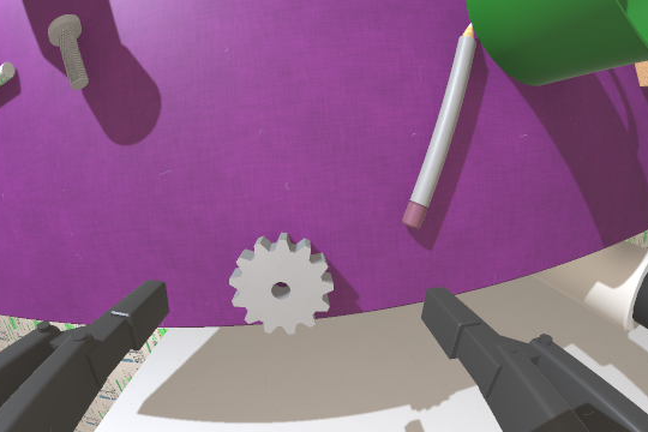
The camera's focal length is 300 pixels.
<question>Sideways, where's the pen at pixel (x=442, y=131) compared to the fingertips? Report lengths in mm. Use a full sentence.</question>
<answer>I need to move sideways to line up with the pen at pixel (x=442, y=131), and the move is 74 mm right.</answer>
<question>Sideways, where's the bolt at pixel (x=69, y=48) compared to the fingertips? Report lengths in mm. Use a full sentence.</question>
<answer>I need to move sideways to line up with the bolt at pixel (x=69, y=48), and the move is 134 mm left.</answer>
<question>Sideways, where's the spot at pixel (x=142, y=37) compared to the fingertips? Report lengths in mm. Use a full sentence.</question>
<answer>I need to move sideways to line up with the spot at pixel (x=142, y=37), and the move is 90 mm left.</answer>
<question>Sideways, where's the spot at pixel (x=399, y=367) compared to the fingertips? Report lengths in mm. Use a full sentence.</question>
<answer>I need to move sideways to line up with the spot at pixel (x=399, y=367), and the move is 174 mm right.</answer>
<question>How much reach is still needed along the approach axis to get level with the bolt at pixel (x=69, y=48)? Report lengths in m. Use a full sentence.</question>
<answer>Ignoring sideways offset, the bolt at pixel (x=69, y=48) is ahead of the fingertips along the approach axis by 0.037 m.</answer>
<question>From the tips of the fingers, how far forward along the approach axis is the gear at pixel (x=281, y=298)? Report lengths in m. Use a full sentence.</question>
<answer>The remaining forward travel before the fingers are even with the gear at pixel (x=281, y=298) is 0.038 m.</answer>
